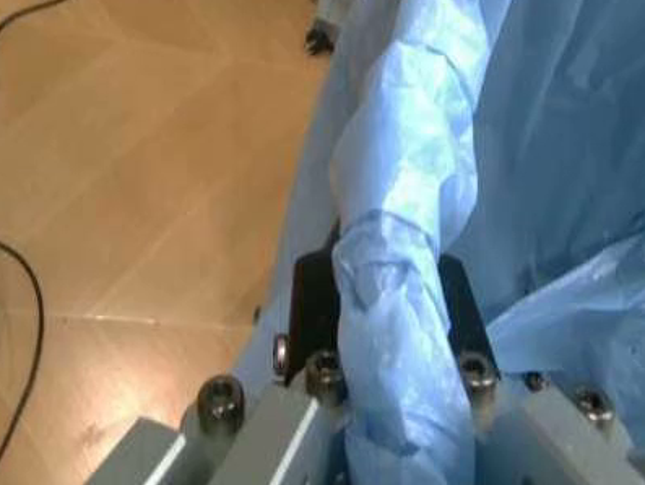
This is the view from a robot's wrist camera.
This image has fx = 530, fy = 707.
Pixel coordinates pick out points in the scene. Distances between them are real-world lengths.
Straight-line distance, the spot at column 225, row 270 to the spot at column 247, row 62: 322mm.
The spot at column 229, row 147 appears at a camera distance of 962mm.
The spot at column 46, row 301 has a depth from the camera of 814mm.
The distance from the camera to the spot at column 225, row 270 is 898mm.
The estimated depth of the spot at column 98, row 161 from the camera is 895mm.
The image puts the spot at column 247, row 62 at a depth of 1020mm.
